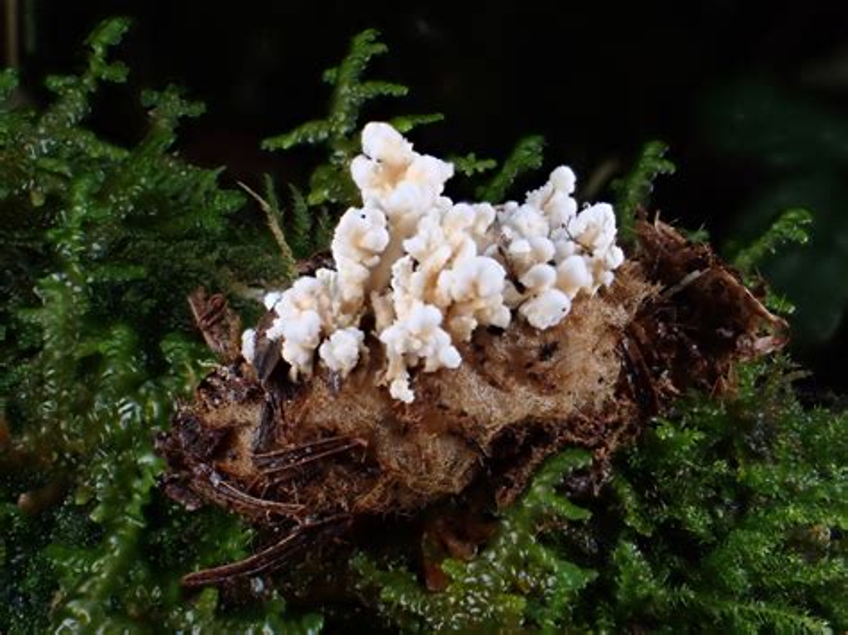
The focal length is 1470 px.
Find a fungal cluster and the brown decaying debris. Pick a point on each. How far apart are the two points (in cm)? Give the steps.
Fungal cluster: at (435, 267), depth ≈ 9.9 cm
Brown decaying debris: at (458, 410), depth ≈ 9.9 cm
Offset in the image plane ≈ 1.0 cm
Depth offset = 9.9 - 9.9 = 0.0 cm
Distance = √(offset in the image plane² + depth offset²) = √(1.0² + 0.0²) = 1.0 cm
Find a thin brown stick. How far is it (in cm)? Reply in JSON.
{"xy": [260, 557], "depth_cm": 10.4}
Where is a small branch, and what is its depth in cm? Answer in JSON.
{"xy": [274, 229], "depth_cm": 12.1}
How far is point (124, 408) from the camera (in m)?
0.112
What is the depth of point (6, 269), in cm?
12.4
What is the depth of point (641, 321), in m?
0.107
